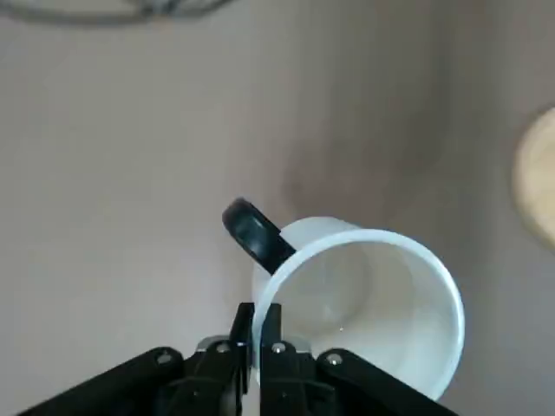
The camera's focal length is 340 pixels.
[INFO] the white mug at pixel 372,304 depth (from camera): 9 in
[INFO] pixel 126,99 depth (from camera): 13 in
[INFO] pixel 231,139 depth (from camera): 13 in
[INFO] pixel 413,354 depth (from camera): 7 in
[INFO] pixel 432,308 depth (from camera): 7 in
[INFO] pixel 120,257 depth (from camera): 13 in
